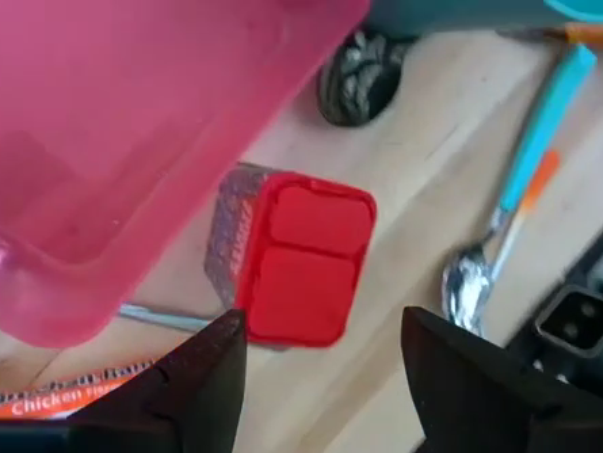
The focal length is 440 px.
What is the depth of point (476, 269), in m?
0.280
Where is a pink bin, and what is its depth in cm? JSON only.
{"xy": [53, 149], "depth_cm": 19.9}
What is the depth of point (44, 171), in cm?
19.9
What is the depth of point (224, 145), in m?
0.223
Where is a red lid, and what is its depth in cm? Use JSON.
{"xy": [304, 265], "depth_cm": 16.4}
